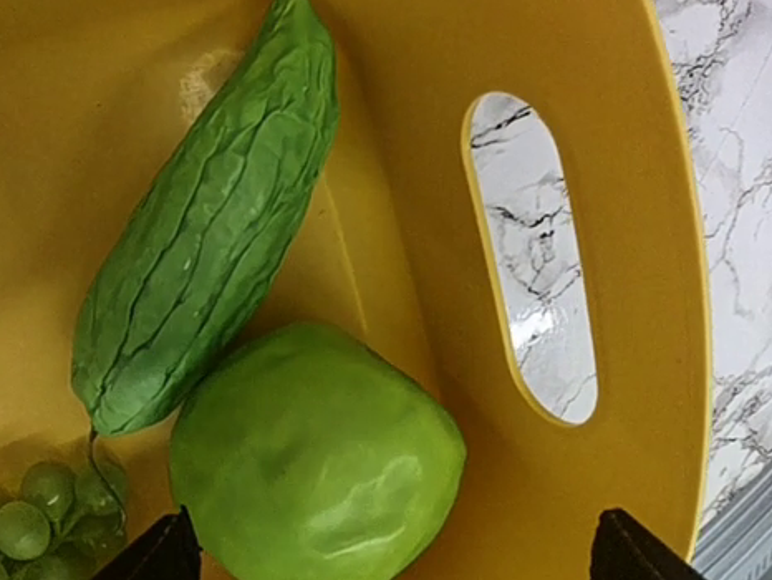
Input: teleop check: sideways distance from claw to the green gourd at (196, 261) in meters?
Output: left 0.047
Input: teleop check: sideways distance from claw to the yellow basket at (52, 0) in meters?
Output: left 0.087
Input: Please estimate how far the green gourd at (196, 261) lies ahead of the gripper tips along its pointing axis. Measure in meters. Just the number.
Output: 0.053
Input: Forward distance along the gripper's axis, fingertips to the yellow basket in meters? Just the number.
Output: 0.068
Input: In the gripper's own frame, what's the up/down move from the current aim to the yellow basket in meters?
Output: up 0.098
